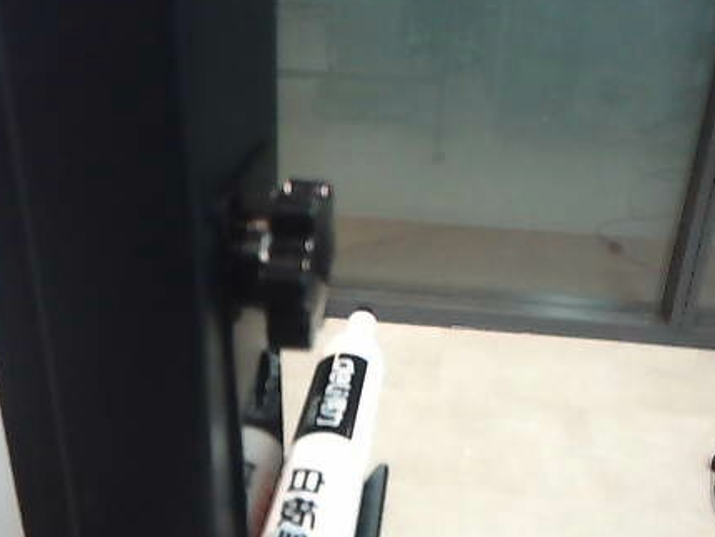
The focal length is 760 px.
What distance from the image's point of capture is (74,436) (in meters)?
0.10

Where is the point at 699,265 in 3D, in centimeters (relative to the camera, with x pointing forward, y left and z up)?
(184.9, -83.2, 0.6)

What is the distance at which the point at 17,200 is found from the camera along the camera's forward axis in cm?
8.5

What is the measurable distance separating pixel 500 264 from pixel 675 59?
0.59 metres

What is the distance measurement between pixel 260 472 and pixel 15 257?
2.27 inches

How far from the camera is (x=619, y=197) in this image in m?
1.78

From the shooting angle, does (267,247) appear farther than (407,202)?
No

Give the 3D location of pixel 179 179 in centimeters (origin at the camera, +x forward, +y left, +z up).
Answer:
(7.8, 1.8, 0.9)

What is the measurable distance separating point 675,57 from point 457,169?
1.708 ft

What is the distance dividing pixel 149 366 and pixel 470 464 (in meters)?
1.44

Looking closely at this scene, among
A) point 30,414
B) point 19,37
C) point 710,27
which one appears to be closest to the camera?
point 19,37

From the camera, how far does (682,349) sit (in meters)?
1.94

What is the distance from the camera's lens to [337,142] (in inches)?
67.93

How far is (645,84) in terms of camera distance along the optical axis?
167.7 cm

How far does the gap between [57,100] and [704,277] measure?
198.9 cm

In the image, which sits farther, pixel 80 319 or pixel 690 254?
pixel 690 254

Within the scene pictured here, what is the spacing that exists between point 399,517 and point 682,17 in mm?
1186

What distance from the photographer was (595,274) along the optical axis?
1866mm

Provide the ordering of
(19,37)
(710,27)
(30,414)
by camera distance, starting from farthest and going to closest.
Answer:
(710,27) → (30,414) → (19,37)

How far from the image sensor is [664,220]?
1814mm

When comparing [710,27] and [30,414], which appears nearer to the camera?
[30,414]

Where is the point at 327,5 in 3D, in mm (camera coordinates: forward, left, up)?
(1599, 63, 548)

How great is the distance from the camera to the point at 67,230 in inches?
3.23
